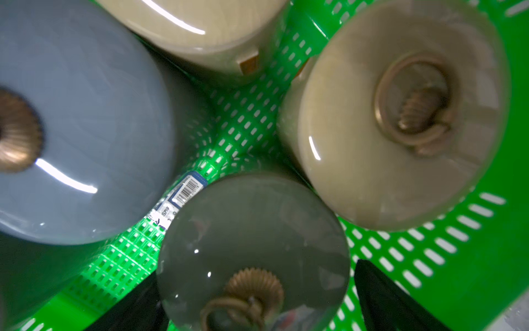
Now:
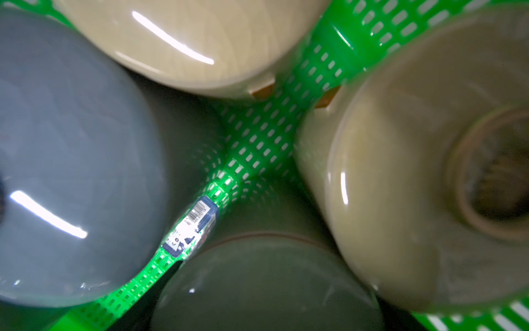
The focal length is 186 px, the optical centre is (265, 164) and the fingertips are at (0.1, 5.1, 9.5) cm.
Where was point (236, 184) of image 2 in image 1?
[226, 161]
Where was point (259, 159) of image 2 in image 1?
[247, 137]
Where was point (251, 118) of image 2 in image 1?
[239, 100]
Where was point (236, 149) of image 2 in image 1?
[225, 129]
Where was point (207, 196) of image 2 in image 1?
[199, 173]
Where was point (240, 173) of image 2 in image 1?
[230, 152]
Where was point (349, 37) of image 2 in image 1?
[323, 28]
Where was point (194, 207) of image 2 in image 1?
[187, 183]
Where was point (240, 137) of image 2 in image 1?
[229, 118]
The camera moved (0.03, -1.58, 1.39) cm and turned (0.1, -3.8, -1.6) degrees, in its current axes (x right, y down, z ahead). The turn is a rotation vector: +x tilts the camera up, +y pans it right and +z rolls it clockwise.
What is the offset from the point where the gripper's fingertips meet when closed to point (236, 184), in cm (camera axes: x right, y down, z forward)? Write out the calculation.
Match in image 1: (226, 161)
Lens distortion: small, but non-square pixels can throw off triangulation
Depth by eye: about 13.3 cm
Right of the camera = (x - centre x) * depth / focal length = (236 - 265) * 13.3 / 186 = -2.1 cm
Down from the camera = (y - centre y) * depth / focal length = (184 - 164) * 13.3 / 186 = 1.4 cm
Offset = (right, down, depth) - fingertips = (-2.1, 1.4, 13.3) - (0.1, 5.1, 9.5) = (-2.2, -3.7, 3.8) cm
If I closed now, would that point be between the fingertips? no
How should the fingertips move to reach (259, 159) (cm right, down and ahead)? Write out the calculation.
Match in image 1: (247, 137)
Lens distortion: small, but non-square pixels can throw off triangulation
Depth by eye: about 13.0 cm
Right of the camera = (x - centre x) * depth / focal length = (259 - 265) * 13.0 / 186 = -0.4 cm
Down from the camera = (y - centre y) * depth / focal length = (159 - 164) * 13.0 / 186 = -0.3 cm
Offset = (right, down, depth) - fingertips = (-0.4, -0.3, 13.0) - (0.1, 5.1, 9.5) = (-0.5, -5.4, 3.5) cm
If I closed now, would that point be between the fingertips? no
